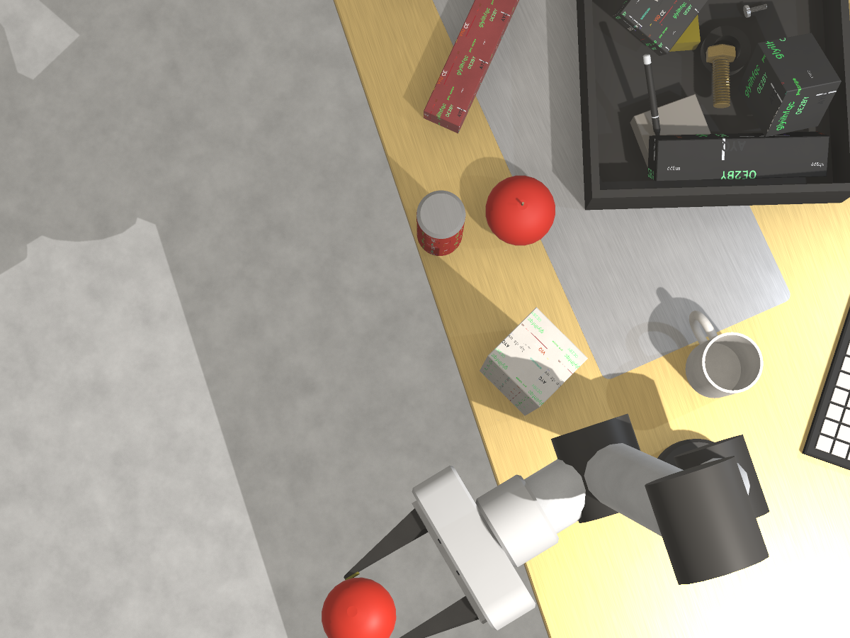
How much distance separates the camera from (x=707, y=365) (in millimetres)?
1716

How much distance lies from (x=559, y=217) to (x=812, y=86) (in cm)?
31.8

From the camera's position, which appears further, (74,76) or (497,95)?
(74,76)

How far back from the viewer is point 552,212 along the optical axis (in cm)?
168.4

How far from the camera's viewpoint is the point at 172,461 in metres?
2.617

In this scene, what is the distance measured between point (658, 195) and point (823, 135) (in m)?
0.210

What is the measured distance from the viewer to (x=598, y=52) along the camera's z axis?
175.6cm

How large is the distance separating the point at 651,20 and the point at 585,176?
0.626 feet

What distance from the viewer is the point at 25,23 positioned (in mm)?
2699

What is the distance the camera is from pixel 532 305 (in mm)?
1728

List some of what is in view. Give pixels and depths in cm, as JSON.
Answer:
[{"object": "box", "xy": [737, 156], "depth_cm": 168.4}]

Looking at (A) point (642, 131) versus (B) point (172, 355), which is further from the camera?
(B) point (172, 355)

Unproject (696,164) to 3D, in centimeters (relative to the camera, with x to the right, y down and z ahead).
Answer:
(30.6, -17.4, 168.0)

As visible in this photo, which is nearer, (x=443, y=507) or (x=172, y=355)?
(x=443, y=507)

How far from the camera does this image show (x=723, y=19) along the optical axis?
1.761 meters

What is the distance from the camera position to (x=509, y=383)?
1550 millimetres

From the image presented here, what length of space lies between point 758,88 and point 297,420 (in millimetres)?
1205

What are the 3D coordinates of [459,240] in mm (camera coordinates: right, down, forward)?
(39, -89, 1687)
